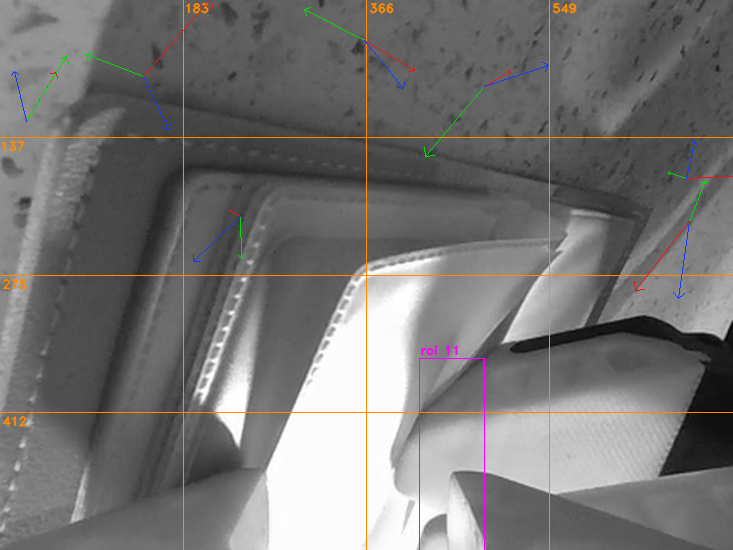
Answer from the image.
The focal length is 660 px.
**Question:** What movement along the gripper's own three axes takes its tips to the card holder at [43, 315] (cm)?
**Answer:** Left by 3.2 cm; up by 3.7 cm; back by 1.1 cm

